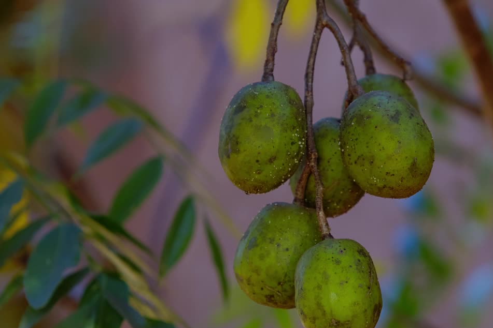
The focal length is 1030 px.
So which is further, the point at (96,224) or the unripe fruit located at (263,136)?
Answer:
the point at (96,224)
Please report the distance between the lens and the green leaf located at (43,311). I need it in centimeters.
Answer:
about 61.0 cm
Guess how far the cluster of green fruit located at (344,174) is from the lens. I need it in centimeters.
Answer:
about 57.1 cm
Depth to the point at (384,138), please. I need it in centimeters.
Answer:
about 52.9 cm
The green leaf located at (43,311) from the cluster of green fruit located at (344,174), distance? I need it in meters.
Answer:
about 0.198 m
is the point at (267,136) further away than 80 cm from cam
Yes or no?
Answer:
no
